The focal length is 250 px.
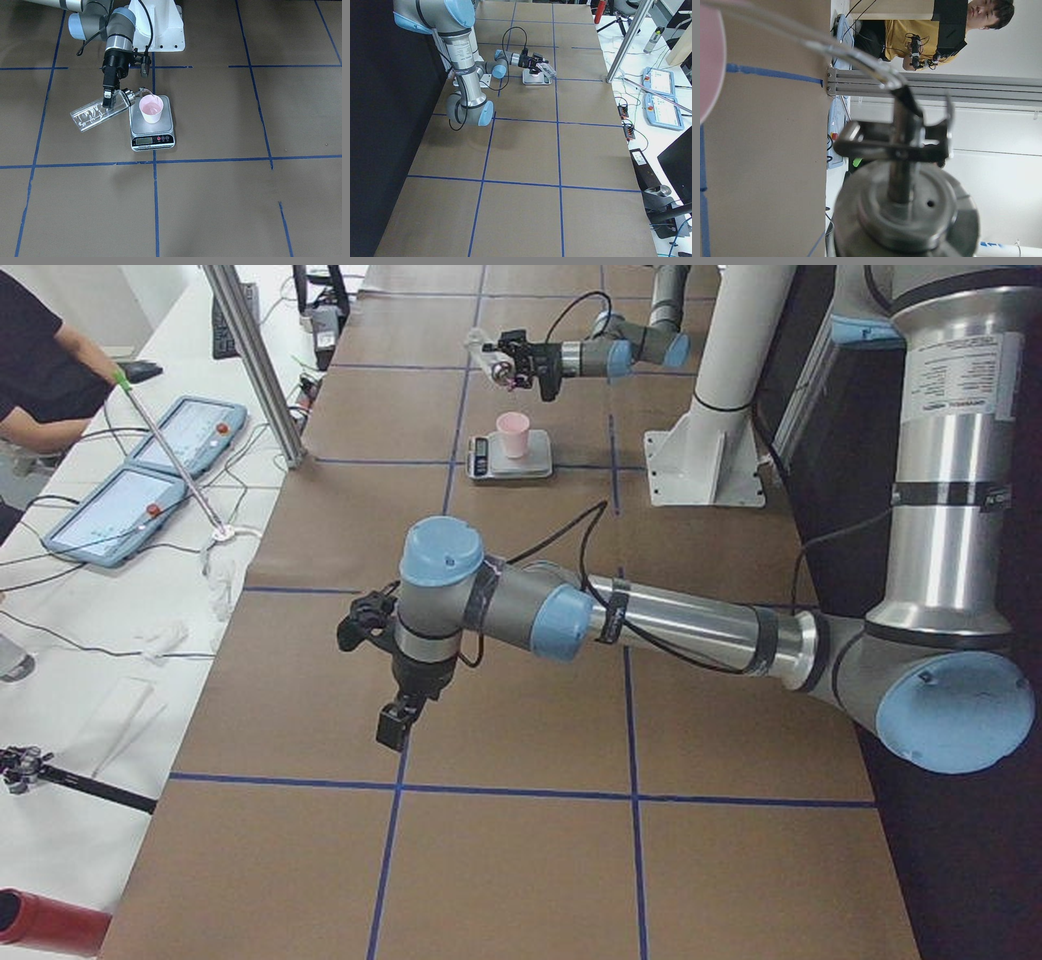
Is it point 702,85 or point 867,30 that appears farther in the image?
point 867,30

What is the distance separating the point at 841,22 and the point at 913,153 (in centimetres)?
94.4

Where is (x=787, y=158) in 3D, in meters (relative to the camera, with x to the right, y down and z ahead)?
(-0.149, 0.055, 0.440)

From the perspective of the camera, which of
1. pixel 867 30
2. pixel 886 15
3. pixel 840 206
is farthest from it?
pixel 867 30

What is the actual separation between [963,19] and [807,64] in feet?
3.060

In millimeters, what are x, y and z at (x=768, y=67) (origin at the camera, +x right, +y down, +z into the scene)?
(-151, -87, 359)

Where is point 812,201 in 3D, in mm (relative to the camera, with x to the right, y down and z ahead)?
(-138, 174, 578)

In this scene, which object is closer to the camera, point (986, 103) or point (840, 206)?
point (840, 206)

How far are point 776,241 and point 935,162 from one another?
1.236 feet

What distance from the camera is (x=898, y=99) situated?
0.140 metres

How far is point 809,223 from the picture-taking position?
0.563 metres

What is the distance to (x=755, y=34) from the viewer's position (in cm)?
32.6

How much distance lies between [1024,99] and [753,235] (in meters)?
0.589

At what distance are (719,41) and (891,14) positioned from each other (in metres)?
1.069

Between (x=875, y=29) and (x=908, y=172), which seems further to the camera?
(x=875, y=29)

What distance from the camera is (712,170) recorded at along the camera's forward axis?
0.268 metres

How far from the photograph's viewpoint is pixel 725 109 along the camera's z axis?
0.919 feet

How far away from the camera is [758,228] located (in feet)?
1.186

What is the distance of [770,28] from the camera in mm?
354

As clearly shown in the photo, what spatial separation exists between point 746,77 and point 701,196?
14.7cm

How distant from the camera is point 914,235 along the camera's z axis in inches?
5.99

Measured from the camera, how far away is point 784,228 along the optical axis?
0.447 metres

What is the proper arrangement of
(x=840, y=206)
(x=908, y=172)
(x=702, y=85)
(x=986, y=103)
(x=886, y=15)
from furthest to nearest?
(x=886, y=15) → (x=986, y=103) → (x=702, y=85) → (x=840, y=206) → (x=908, y=172)
